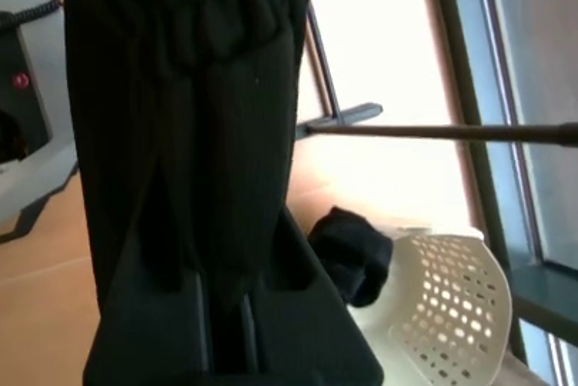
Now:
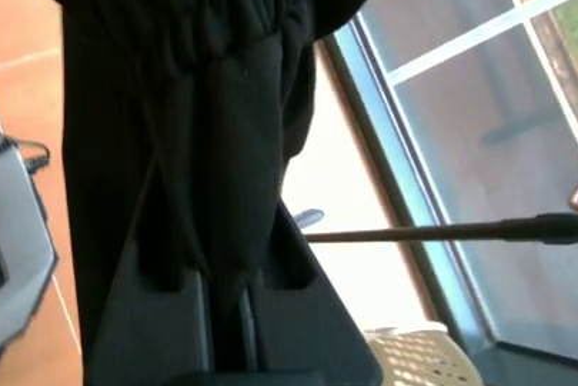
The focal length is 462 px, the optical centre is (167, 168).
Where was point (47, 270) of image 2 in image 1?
hidden
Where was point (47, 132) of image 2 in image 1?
out of view
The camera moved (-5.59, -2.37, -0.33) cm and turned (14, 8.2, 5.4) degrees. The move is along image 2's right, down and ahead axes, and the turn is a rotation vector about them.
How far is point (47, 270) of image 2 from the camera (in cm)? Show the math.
Same point in image 1: hidden, so can't triangulate
Depth ≈ 99.4 cm
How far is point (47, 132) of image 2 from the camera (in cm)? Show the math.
Same point in image 1: out of view, so can't triangulate
Depth ≈ 115.7 cm
